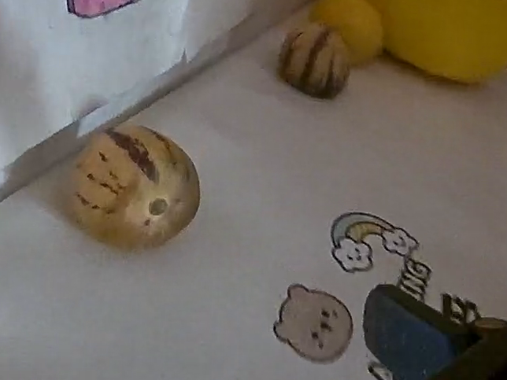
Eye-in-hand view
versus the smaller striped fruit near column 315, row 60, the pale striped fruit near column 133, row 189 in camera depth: closer
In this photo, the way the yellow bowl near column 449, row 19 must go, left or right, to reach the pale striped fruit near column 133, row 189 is left.
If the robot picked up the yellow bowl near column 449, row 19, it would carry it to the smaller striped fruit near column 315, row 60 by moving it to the left in the frame.
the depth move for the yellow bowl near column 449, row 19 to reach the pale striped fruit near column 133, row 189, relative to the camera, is closer
